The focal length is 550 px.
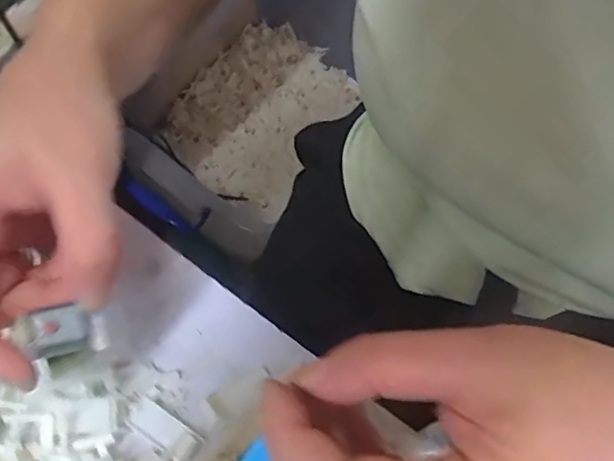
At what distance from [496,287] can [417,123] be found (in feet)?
0.462

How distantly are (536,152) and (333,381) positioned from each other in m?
0.129

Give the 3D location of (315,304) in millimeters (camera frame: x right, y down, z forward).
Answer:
(6, 62, 460)

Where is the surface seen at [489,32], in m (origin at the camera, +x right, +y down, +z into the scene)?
(0.068, -0.075, 0.228)

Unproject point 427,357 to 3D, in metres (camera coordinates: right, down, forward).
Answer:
(0.037, 0.040, 0.179)

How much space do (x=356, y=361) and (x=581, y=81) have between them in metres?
0.128

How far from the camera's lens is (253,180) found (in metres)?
0.968

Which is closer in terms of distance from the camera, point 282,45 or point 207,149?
point 207,149

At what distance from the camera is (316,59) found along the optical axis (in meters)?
1.109

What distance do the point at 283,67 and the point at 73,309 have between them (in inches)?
37.49

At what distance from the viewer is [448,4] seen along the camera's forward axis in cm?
23.6

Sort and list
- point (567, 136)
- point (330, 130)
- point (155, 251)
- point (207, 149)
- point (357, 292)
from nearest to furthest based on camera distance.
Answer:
point (567, 136) < point (155, 251) < point (357, 292) < point (330, 130) < point (207, 149)

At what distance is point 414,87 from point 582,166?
7.7 cm

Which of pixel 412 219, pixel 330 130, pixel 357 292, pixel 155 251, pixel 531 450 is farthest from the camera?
pixel 330 130

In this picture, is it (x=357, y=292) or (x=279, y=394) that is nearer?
(x=279, y=394)

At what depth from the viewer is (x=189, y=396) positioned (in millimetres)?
290

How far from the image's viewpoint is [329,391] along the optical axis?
0.595 feet

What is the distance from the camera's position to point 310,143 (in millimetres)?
536

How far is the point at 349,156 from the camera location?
439mm

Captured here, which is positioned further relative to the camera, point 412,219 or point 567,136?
point 412,219

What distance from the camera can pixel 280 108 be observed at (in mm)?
1066

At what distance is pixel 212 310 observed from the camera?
1.034 feet

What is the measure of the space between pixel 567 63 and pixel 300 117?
2.845 feet
